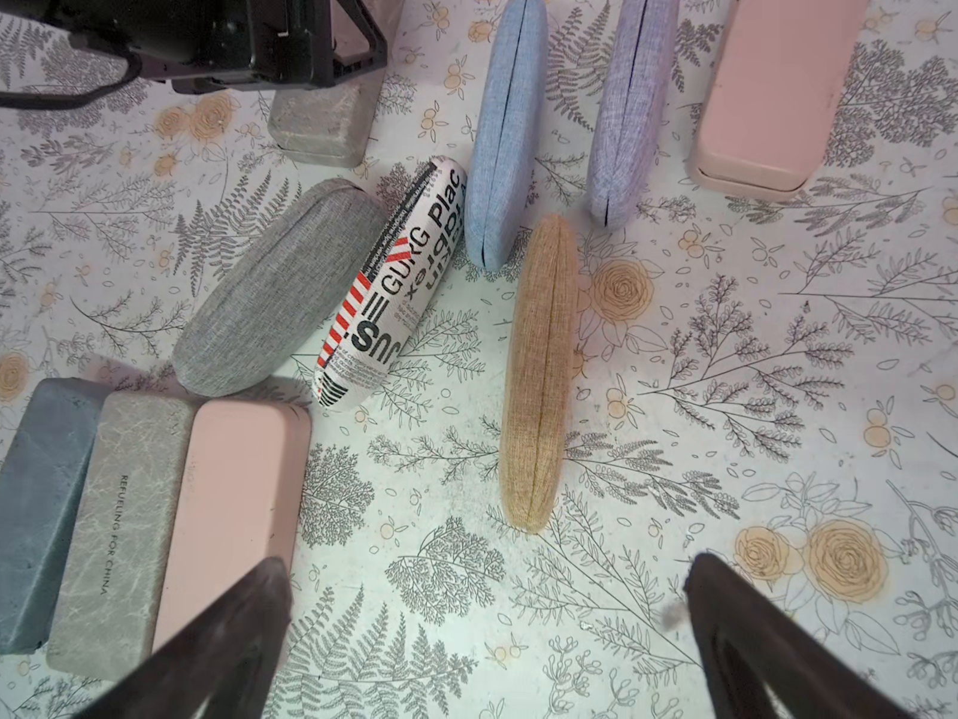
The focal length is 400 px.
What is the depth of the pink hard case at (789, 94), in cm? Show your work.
True size: about 7.0 cm
Opposite edges: (716, 73), (836, 108)
Apparent size = sqrt((836 - 716)^2 + (108 - 73)^2) = 125 px
Depth = focal length * true size / apparent size = 400 * 7.0 / 125 = 22.4 cm
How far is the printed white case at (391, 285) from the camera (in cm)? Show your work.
True size: about 4.4 cm
Opposite edges: (363, 268), (427, 307)
Apparent size = sqrt((427 - 363)^2 + (307 - 268)^2) = 75 px
Depth = focal length * true size / apparent size = 400 * 4.4 / 75 = 23.5 cm
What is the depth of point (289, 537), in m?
0.259
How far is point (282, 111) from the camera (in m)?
0.298
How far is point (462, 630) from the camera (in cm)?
24.4
